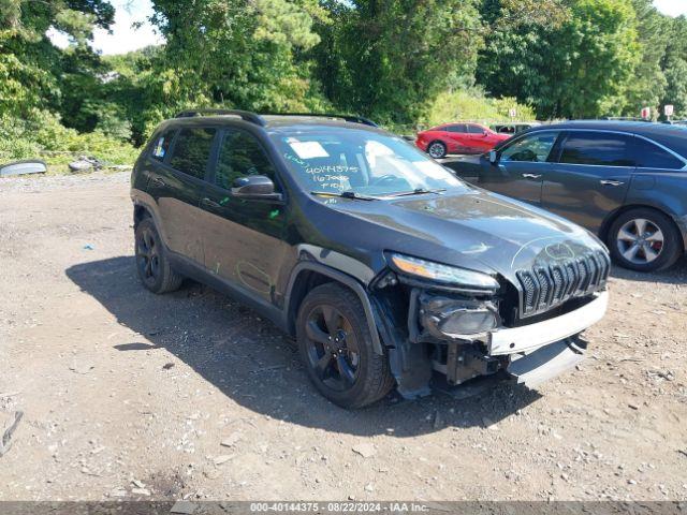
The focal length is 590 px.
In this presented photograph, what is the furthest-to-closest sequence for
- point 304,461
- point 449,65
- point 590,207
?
point 449,65
point 590,207
point 304,461

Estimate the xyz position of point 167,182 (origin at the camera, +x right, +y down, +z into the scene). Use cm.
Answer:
(-160, -68, 541)

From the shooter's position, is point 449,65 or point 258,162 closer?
point 258,162

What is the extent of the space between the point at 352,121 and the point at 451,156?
20.3 metres

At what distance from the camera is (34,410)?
3.73 metres

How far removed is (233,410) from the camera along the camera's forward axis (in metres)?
3.75

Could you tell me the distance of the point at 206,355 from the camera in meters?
4.53

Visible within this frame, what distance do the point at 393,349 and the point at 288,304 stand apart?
3.16 ft

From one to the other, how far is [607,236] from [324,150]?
13.9 ft

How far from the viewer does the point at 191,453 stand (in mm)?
3312

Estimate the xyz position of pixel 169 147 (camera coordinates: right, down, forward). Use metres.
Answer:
(-1.65, -1.04, 5.60)

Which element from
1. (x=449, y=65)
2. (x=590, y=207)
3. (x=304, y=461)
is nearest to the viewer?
(x=304, y=461)

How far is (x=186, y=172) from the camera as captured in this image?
5.20m

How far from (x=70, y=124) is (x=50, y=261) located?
57.8 feet

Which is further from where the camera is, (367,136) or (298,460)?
(367,136)

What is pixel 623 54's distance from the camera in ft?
151

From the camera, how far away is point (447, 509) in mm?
2869

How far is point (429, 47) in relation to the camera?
103 ft

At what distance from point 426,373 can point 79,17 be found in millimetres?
21662

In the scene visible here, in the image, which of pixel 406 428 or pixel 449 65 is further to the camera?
pixel 449 65

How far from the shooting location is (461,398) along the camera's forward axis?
3.45 m

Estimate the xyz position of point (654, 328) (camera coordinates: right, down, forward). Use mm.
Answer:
(2666, 612, 5074)

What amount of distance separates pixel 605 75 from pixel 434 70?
21.9m
